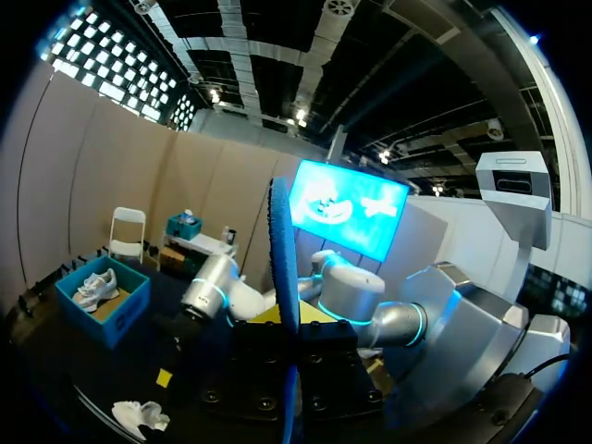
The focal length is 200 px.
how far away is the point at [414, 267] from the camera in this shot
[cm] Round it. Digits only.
215

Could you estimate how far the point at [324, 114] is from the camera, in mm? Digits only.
5464

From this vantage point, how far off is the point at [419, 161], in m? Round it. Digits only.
5.72

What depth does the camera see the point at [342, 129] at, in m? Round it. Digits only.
5.62

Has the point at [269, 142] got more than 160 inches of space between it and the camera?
Yes.

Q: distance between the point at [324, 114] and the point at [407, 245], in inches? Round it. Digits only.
200

